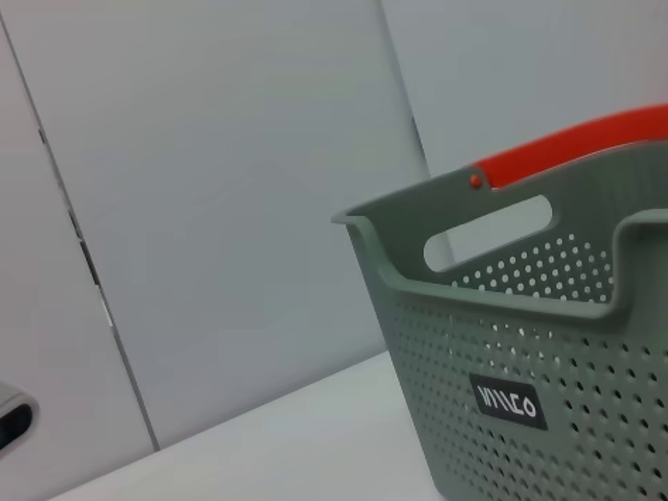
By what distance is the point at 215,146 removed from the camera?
34.29 inches

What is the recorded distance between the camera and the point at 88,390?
33.06 inches

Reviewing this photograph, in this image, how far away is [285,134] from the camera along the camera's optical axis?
35.24 inches

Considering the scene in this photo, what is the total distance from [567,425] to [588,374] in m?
0.036

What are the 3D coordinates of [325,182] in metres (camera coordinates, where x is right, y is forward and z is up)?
(-0.009, 0.913, 0.073)

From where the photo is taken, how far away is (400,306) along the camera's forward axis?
1.589ft

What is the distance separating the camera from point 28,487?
0.821 metres

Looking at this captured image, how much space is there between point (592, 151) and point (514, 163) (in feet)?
0.202

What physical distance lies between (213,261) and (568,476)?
55.0cm

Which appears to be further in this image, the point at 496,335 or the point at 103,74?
the point at 103,74

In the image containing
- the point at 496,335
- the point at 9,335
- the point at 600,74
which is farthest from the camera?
the point at 9,335

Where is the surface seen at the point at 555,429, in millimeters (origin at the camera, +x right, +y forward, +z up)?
(98, 379, -79)

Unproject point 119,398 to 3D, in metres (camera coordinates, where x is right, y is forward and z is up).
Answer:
(-0.208, 0.849, -0.144)

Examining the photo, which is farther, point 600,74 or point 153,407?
point 153,407

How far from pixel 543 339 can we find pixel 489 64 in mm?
481

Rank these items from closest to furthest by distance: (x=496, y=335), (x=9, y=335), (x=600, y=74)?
1. (x=496, y=335)
2. (x=600, y=74)
3. (x=9, y=335)

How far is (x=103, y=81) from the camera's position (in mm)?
832

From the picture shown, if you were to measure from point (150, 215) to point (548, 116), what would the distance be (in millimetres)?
395

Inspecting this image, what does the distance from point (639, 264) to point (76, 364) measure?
2.152 ft

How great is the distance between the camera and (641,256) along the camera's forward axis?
287 millimetres

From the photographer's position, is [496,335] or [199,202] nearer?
[496,335]

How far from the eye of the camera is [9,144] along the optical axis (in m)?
0.809

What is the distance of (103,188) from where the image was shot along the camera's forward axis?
2.749 ft
